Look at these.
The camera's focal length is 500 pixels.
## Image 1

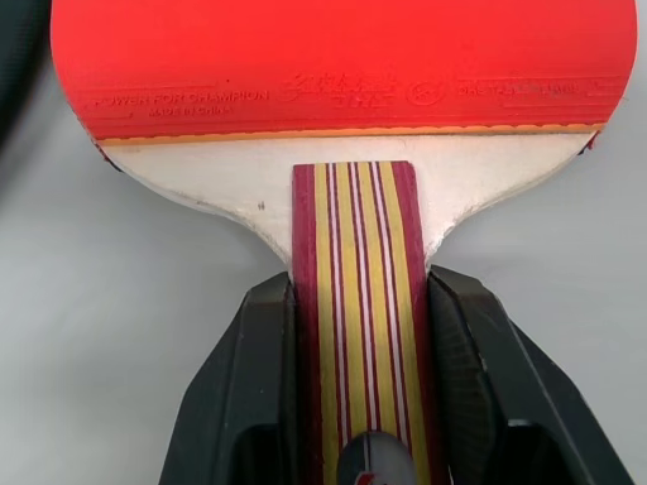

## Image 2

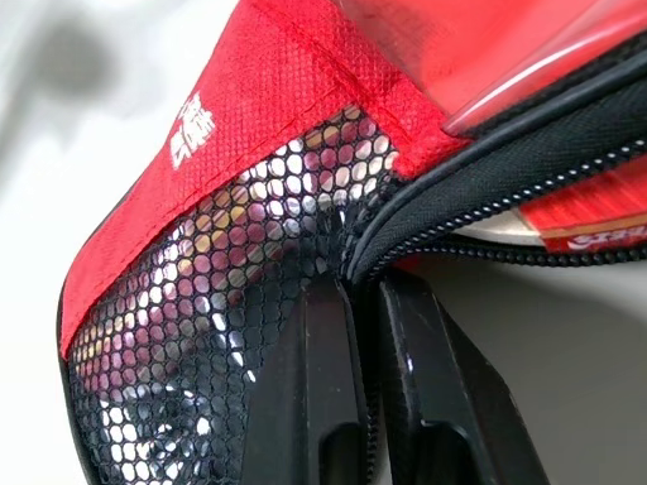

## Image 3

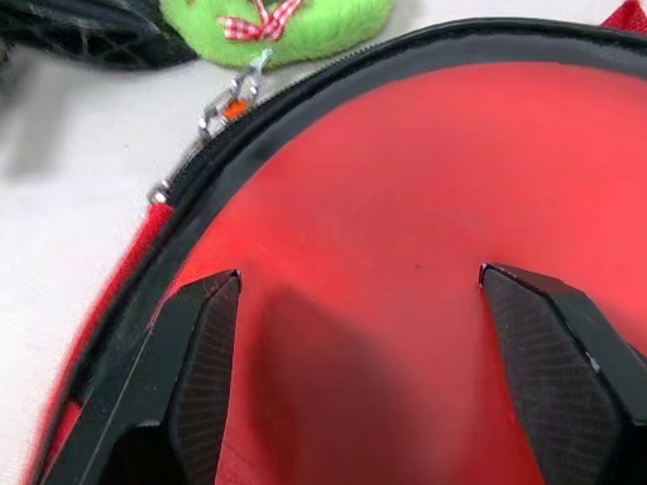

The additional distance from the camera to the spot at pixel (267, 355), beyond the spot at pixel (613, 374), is 40 mm.
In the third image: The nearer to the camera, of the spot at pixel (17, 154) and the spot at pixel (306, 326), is the spot at pixel (306, 326).
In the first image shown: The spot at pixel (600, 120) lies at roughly 110 mm from the camera.
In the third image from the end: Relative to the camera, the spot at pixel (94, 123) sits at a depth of 105 mm.
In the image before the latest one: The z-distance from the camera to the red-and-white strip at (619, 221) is 72 mm.
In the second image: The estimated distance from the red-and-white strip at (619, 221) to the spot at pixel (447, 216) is 24 mm.
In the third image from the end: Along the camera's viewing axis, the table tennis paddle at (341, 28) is 109 mm out.
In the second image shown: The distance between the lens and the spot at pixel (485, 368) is 67 mm.
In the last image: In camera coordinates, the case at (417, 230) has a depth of 118 mm.
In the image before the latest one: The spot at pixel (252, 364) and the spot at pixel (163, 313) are 25 mm apart.
